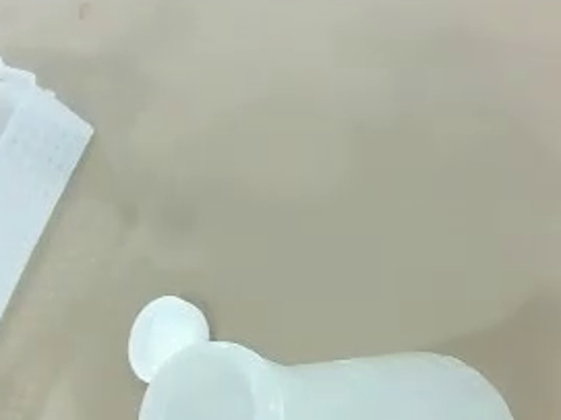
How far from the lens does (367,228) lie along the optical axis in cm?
39.8

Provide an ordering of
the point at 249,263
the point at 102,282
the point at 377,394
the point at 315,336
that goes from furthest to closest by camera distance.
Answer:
the point at 102,282
the point at 249,263
the point at 315,336
the point at 377,394

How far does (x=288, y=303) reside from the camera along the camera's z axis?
0.409 m

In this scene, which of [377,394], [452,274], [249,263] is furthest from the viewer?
[249,263]

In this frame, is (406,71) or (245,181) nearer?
(406,71)

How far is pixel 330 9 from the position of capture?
47.5 centimetres

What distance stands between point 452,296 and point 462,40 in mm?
149

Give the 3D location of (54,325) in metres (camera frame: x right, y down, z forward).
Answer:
(-0.160, 0.080, 0.510)

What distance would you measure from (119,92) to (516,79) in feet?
1.013

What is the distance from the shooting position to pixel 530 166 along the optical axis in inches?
14.16

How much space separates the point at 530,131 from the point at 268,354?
0.184 metres

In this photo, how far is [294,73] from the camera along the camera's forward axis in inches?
18.48

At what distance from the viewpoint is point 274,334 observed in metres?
0.407

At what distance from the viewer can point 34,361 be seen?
511 millimetres

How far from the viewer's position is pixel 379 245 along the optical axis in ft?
1.280

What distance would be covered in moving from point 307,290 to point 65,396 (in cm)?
19.3

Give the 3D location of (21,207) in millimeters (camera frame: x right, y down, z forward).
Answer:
(-191, -4, 534)

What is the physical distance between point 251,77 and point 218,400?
319 millimetres

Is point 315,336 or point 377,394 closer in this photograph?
point 377,394

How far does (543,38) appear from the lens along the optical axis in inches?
15.00

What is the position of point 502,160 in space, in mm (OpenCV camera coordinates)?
(112, -26, 369)

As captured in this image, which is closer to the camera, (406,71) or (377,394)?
(377,394)

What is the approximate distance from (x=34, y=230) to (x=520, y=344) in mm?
374
